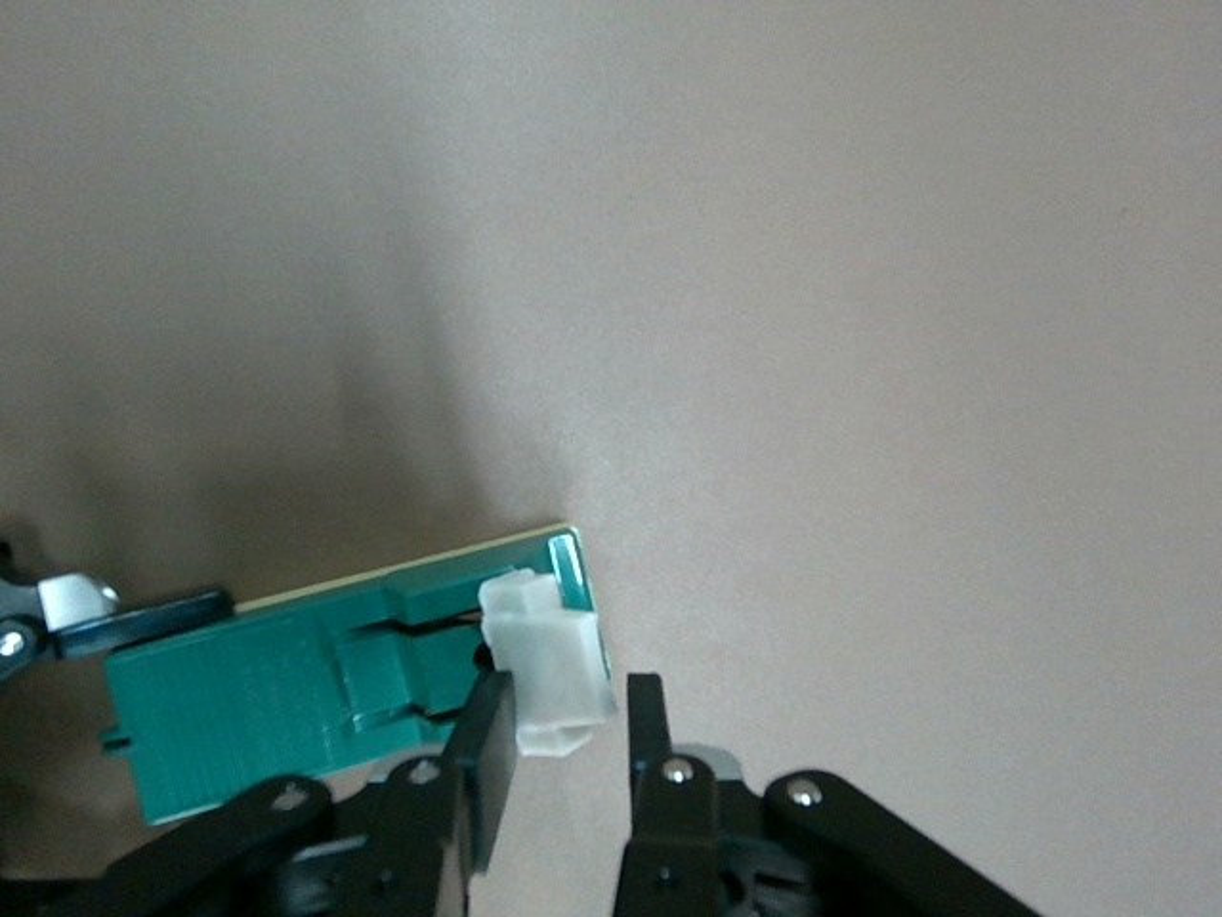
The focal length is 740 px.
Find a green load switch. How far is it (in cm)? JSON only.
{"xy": [333, 677], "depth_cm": 18.1}
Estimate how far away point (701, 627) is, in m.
0.233
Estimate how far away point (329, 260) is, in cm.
21.0
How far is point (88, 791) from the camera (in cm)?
19.9
